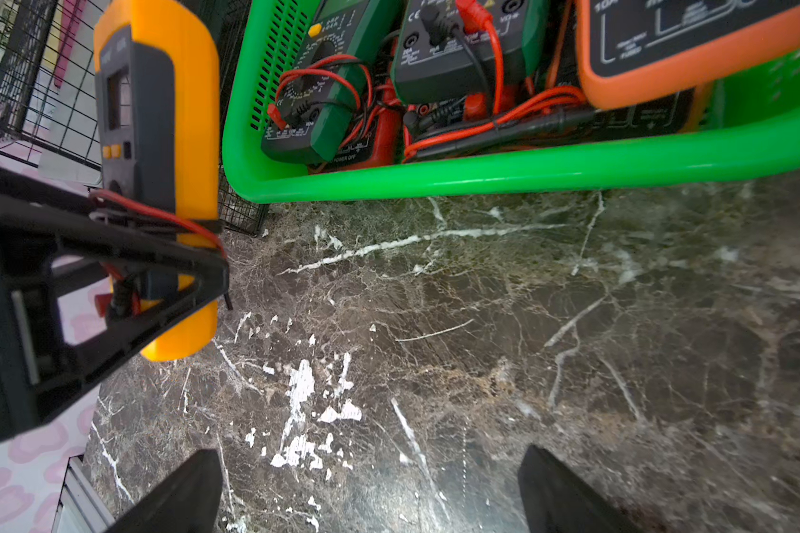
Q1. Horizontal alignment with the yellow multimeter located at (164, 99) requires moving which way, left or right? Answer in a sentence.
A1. In this image, the yellow multimeter located at (164, 99) sits on the gripper's left.

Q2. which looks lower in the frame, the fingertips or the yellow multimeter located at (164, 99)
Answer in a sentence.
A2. The fingertips are lower in the frame.

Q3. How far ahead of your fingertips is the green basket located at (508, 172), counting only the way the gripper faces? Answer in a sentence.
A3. Along the tool axis, the green basket located at (508, 172) sits beyond the tool tip by 8.6 centimeters.

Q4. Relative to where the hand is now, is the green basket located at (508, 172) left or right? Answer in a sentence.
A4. In this image, the green basket located at (508, 172) sits on the gripper's right.

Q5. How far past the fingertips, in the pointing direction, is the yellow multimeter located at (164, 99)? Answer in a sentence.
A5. The axial distance from the jaws to the yellow multimeter located at (164, 99) is 8.2 centimeters.

